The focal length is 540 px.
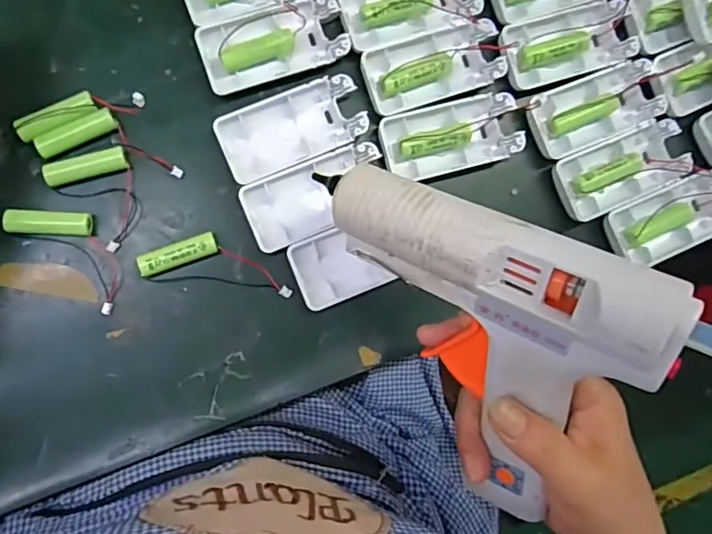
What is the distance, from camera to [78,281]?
33.1 cm

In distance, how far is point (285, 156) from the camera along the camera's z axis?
1.176 feet

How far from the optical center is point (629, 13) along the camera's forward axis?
1.296 ft

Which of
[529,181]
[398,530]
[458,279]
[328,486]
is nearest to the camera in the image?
[458,279]

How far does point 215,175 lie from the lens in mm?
347

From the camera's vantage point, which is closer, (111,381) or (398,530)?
(398,530)

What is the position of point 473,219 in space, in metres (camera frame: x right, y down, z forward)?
(0.054, -0.022, 0.256)

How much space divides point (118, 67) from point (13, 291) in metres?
0.16

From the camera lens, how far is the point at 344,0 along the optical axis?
35.7 centimetres

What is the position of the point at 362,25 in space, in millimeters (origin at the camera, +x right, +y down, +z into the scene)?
(3, -161, 363)

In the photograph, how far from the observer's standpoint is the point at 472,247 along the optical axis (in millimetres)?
253

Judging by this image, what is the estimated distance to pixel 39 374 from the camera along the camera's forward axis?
0.33 metres

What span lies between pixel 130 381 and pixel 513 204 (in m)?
0.28

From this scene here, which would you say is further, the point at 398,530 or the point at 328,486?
the point at 328,486

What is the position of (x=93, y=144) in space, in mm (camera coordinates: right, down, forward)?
(-167, -78, 333)

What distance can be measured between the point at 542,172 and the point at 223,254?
0.750 ft

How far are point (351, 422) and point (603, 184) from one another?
24.8 centimetres

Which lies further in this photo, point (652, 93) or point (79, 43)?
point (652, 93)

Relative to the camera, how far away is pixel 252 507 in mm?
280

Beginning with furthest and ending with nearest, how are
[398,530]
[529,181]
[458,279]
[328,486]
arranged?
[529,181] → [328,486] → [398,530] → [458,279]

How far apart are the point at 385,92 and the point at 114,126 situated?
0.18m

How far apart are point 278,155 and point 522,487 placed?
246 millimetres

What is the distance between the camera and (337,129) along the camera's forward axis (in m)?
0.36
